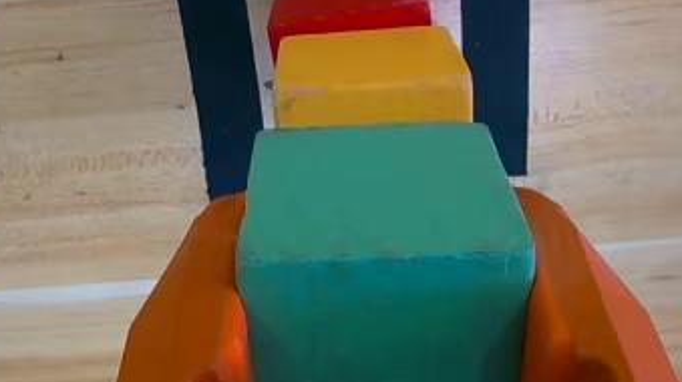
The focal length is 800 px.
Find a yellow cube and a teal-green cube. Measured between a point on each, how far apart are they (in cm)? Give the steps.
Yellow cube: at (401, 75), depth ≈ 15.9 cm
Teal-green cube: at (383, 240), depth ≈ 11.2 cm
Difference in the image plane ≈ 3.0 cm
Depth difference = 15.9 - 11.2 = 4.7 cm
Total distance = √(difference in the image plane² + depth difference²) = √(3.0² + 4.7²) = 5.6 cm
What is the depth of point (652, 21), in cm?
23.2
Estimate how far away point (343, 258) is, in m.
0.109
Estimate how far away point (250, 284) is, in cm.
11.0
